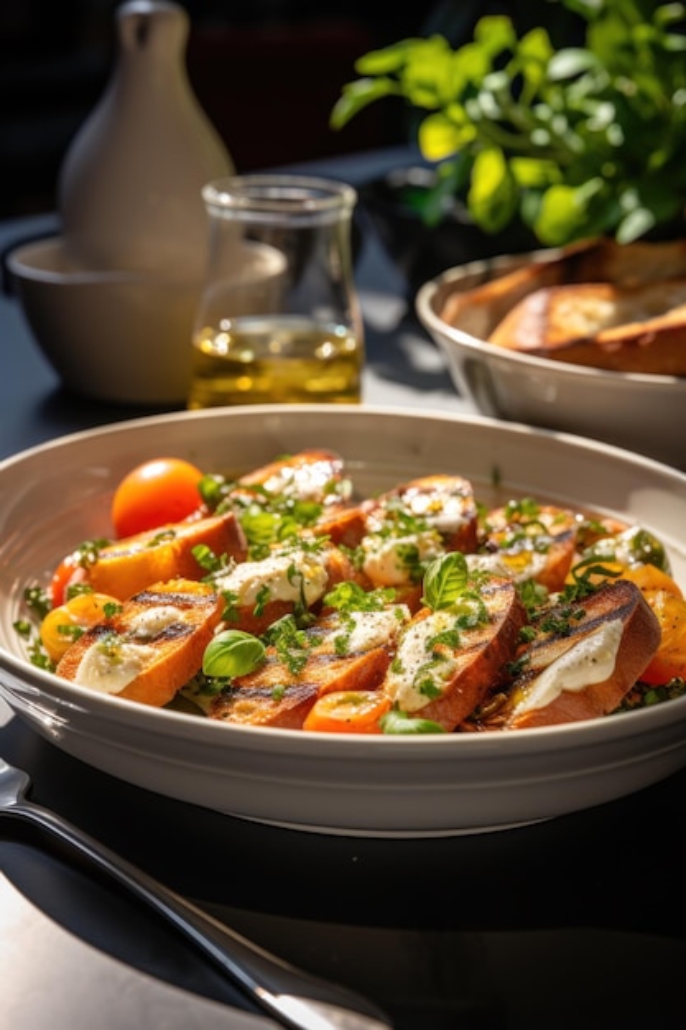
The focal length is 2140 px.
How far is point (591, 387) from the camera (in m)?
0.921
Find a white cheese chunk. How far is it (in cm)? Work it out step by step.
Location: (277, 579)
Endpoints: (217, 584), (328, 575)
Span in pixels = √((328 - 217)² + (584 - 575)²) = 111 px
Real span ≈ 3.8 cm
Distance = focal length × real span / span in pixels = 2140 × 3.8 / 111 = 73.3 cm
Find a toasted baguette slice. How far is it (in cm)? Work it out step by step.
Location: (316, 672)
Endpoints: (213, 718), (408, 616)
Span in pixels = √((408 - 213)² + (718 - 616)²) = 220 px
Real span ≈ 7.2 cm
Distance = focal length × real span / span in pixels = 2140 × 7.2 / 220 = 70.0 cm
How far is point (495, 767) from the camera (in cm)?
63.3
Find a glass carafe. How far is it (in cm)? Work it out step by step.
Location: (278, 295)
Endpoints: (273, 402), (283, 175)
Span in pixels = √((283 - 273)² + (402 - 175)²) = 227 px
Real span ≈ 10.4 cm
Distance = focal length × real span / span in pixels = 2140 × 10.4 / 227 = 98.0 cm
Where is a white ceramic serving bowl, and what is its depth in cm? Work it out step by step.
Location: (107, 326)
Endpoints: (7, 262), (190, 377)
Span in pixels = √((190 - 7)² + (377 - 262)²) = 216 px
Real span ≈ 10.6 cm
Distance = focal length × real span / span in pixels = 2140 × 10.6 / 216 = 105.0 cm
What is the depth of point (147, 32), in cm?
108.5
